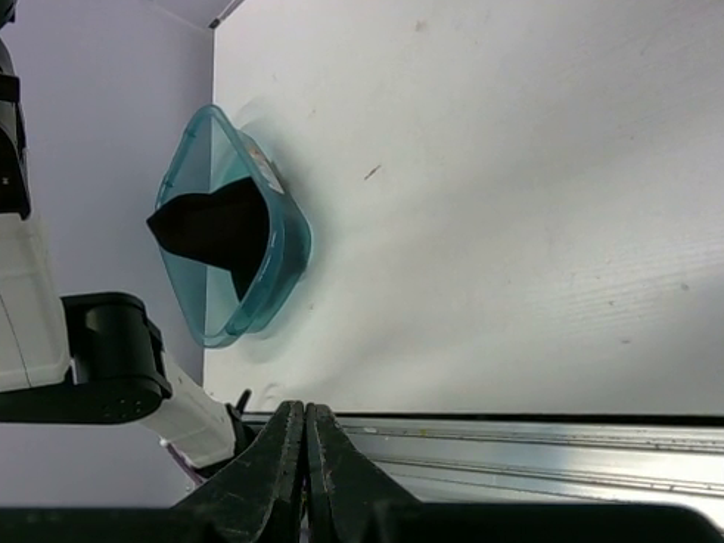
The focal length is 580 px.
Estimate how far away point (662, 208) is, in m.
0.439
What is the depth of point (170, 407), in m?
0.540
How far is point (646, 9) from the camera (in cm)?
46.1
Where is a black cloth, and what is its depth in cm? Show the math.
Pixel: (217, 230)
Edge pixels: (194, 260), (246, 179)
Size in pixels = √((246 - 194)² + (260 - 179)²) = 96 px
Physical size ≈ 13.4 cm
Distance = focal length · physical size / size in pixels = 580 · 13.4 / 96 = 81.0 cm
